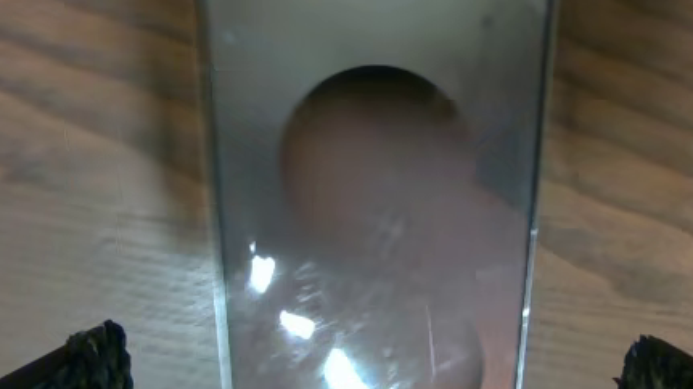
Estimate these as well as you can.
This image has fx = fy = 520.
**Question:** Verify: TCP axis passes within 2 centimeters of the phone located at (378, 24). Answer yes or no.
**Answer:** no

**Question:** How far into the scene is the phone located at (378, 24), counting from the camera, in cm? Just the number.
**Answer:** 11.1

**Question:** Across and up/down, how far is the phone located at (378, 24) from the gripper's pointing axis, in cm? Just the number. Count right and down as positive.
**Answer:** (0.1, -5.4)

